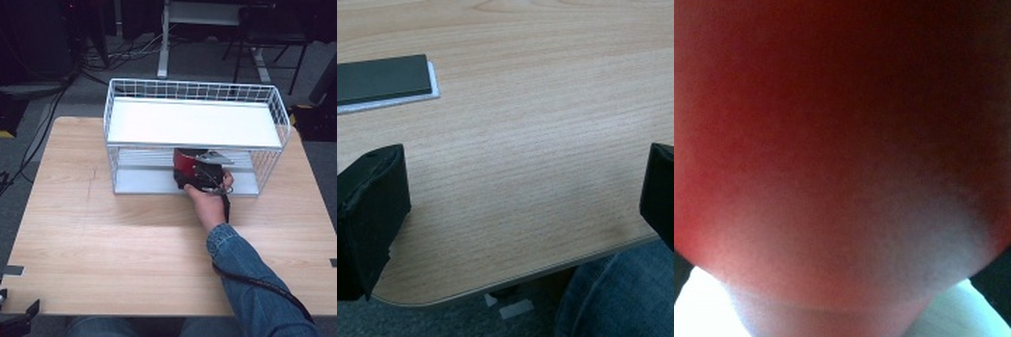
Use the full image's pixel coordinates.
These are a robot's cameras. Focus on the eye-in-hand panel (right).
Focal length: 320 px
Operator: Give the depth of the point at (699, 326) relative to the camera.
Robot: around 121 mm
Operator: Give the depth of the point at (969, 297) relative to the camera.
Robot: around 140 mm
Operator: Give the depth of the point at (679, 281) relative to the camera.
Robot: around 76 mm
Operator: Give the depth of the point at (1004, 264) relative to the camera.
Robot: around 80 mm
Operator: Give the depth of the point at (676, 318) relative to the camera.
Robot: around 122 mm
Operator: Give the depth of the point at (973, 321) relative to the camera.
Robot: around 134 mm
